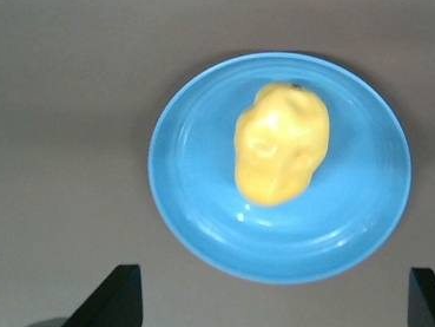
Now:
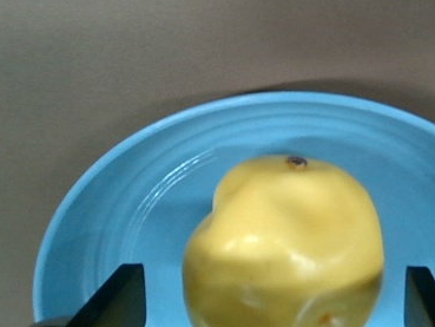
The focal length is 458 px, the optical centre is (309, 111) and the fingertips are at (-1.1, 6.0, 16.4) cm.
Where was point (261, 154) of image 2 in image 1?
[278, 81]
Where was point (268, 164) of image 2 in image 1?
[283, 85]
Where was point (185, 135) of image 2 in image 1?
[241, 68]
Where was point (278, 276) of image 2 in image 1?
[282, 132]
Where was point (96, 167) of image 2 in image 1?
[199, 76]
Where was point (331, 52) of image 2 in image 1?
[320, 38]
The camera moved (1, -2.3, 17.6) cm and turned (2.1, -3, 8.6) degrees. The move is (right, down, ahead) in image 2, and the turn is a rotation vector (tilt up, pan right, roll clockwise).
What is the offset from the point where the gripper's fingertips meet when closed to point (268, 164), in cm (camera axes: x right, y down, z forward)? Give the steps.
In image 1: (283, 85)
Lens distortion: small
Corrected for the turn = (283, 85) rotated by (-2.1, 3, -8.6) degrees = (305, 104)
Parallax in y = 104 - 164 = -60 px
Pixels from centre = 104 - 111 = -7 px
Depth = (focal length * move down - pixels from centre * move ahead) / parallax = (458 * (-2.3) - (-7) * 17.6) / (-60) = (-1053.4 - (-123.2)) / (-60) = -930.2 / (-60) = 15.5 cm
Right of the camera = (x - centre x) * depth / focal length = (268 - 309) * 15.5 / 458 = -1.4 cm
Down from the camera = (y - centre y) * depth / focal length = (164 - 111) * 15.5 / 458 = 1.8 cm
Offset = (right, down, depth) - fingertips = (-1.4, 1.8, 15.5) - (-1.1, 6.0, 16.4) = (-0.3, -4.2, -0.9) cm
Between the fingers? no
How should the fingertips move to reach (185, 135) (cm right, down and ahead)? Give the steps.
In image 1: (241, 68)
Lens distortion: small
Corrected for the turn = (241, 68) rotated by (-2.1, 3, -8.6) degrees = (261, 94)
Parallax in x = 261 - 185 = 76 px
Pixels from centre = 261 - 309 = -48 px
Depth = (focal length * move right - pixels from centre * move ahead) / parallax = (458 * 1 - (-48) * 17.6) / 76 = (458 - (-844.8)) / 76 = 1302.8 / 76 = 17.1 cm
Right of the camera = (x - centre x) * depth / focal length = (185 - 309) * 17.1 / 458 = -4.6 cm
Down from the camera = (y - centre y) * depth / focal length = (135 - 111) * 17.1 / 458 = 0.9 cm
Offset = (right, down, depth) - fingertips = (-4.6, 0.9, 17.1) - (-1.1, 6.0, 16.4) = (-3.5, -5.1, 0.7) cm
Between the fingers? no
